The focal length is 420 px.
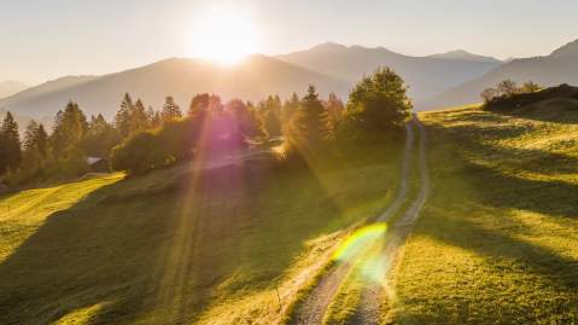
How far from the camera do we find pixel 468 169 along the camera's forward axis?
45.9m

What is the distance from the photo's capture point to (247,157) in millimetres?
75600

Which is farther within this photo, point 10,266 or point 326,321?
point 10,266

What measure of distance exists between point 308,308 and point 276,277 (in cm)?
706

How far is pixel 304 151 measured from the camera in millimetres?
68939

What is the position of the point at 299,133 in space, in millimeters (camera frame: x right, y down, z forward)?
(1897, -4967, 71363)

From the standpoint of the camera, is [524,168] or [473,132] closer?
[524,168]

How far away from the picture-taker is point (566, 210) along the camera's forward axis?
2986 centimetres

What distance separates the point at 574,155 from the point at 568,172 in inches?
215

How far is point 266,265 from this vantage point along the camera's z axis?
1244 inches

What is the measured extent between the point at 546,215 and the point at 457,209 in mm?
6632

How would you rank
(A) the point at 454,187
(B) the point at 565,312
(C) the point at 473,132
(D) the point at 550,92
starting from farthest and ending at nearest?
(D) the point at 550,92
(C) the point at 473,132
(A) the point at 454,187
(B) the point at 565,312

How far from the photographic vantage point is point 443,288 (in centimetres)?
2069

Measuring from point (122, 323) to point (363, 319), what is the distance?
15416mm

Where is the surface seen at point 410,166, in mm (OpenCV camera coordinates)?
(15823, 470, 53803)

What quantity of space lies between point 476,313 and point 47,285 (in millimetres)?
34190

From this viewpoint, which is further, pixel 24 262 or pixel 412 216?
pixel 24 262

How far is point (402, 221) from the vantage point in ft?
113

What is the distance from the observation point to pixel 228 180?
2593 inches

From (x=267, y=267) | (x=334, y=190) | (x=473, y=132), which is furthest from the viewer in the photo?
(x=473, y=132)

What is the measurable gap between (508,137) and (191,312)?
162ft

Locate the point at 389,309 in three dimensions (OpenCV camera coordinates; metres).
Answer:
(4.70, 6.89, 19.64)

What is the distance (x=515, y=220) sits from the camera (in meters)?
29.9
